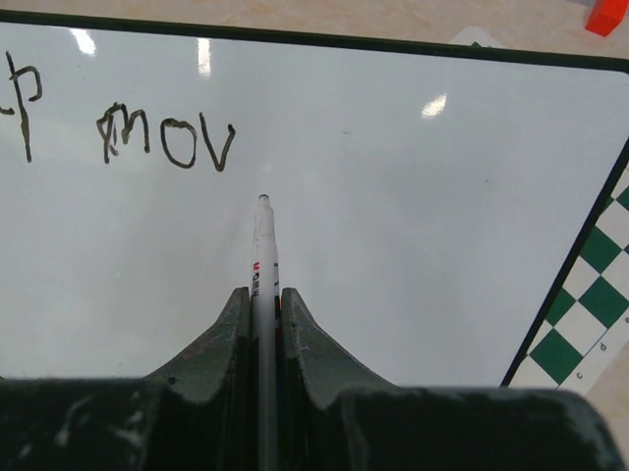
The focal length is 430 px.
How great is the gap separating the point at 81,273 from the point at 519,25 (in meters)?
0.532

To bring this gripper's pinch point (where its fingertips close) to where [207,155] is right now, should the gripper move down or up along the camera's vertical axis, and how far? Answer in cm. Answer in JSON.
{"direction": "up", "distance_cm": 6.6}

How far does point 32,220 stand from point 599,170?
1.095ft

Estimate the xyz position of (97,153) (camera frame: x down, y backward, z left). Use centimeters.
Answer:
(-4.7, -23.4, 12.4)

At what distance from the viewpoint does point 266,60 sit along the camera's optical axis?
0.684ft

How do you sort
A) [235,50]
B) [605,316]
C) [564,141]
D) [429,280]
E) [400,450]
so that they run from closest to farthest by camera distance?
[400,450] < [235,50] < [564,141] < [429,280] < [605,316]

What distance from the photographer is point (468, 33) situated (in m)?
0.500

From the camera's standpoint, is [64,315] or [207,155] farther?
[64,315]

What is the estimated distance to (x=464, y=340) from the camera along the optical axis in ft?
1.009

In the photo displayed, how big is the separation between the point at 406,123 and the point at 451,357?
181mm

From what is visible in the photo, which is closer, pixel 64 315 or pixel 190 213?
pixel 190 213

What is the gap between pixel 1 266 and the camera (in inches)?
10.80

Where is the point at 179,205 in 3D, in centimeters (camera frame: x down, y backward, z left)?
(-1.8, -25.1, 8.2)

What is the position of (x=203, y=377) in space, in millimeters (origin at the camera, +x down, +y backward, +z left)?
(24, -70, 19)

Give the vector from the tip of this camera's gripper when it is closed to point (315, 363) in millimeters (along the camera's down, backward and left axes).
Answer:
(3, 67, -16)

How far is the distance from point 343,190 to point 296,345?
6.50 inches

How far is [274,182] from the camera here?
243 mm

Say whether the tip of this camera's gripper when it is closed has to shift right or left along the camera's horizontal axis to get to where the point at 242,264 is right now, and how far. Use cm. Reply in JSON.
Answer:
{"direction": "left", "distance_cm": 3.2}

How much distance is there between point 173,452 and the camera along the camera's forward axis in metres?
0.031

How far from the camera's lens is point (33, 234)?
0.858 ft

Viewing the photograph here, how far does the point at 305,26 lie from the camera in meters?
0.486

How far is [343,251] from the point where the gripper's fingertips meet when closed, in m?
0.125

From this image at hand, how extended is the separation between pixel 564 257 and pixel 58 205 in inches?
12.35

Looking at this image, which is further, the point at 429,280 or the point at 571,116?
the point at 429,280

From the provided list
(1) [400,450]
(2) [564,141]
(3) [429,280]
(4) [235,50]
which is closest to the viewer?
(1) [400,450]

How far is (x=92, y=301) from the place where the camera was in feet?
0.950

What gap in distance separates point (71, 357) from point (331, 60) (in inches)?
11.48
